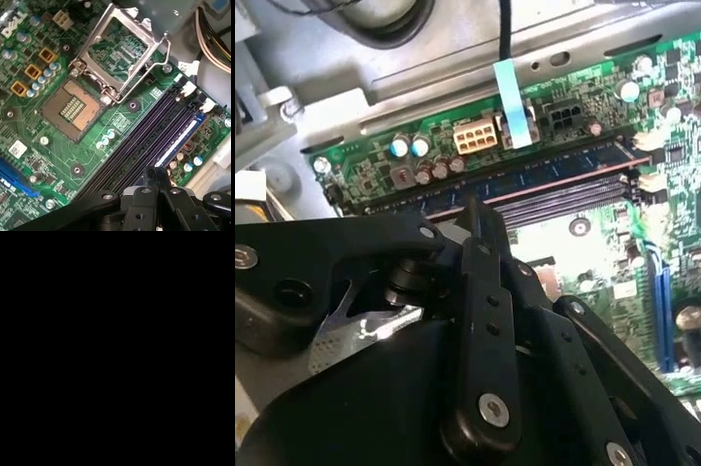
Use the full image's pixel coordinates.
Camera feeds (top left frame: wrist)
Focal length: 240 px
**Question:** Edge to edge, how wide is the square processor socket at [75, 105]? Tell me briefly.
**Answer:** Close to 4.1 centimeters.

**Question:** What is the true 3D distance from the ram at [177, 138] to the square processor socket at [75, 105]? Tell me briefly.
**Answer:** Looks like 9.1 centimeters.

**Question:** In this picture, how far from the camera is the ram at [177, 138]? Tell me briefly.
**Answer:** Maybe 20.0 centimeters.

